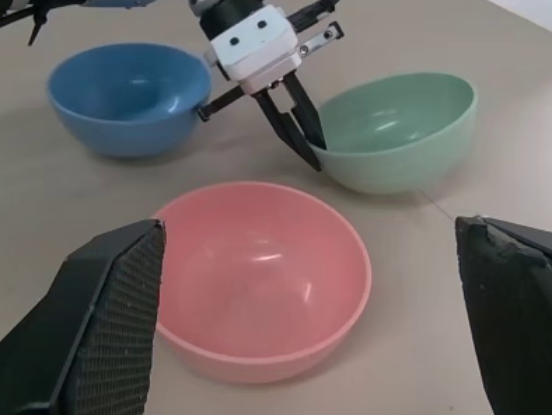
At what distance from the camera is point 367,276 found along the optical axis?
1.031ft

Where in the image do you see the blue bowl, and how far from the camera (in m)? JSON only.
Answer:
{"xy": [130, 97], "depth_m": 0.485}

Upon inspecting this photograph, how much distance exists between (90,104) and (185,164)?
0.101 m

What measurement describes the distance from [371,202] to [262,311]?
0.137m

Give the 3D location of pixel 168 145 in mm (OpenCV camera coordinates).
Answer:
(-83, -49, 423)

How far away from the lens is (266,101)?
388 millimetres

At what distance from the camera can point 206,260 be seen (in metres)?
0.352

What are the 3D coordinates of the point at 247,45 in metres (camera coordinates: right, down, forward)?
(-0.019, -0.106, 0.355)

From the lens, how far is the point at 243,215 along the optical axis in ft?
1.194

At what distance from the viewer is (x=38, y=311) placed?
6.8 centimetres

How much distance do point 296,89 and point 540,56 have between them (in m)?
0.426

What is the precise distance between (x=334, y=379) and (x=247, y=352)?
0.050 metres

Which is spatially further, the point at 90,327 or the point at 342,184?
the point at 342,184

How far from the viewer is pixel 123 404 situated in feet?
0.256

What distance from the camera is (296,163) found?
454 millimetres

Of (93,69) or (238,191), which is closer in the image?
(238,191)

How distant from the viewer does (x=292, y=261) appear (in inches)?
14.45

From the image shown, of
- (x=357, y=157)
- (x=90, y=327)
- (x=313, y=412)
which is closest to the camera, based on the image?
(x=90, y=327)
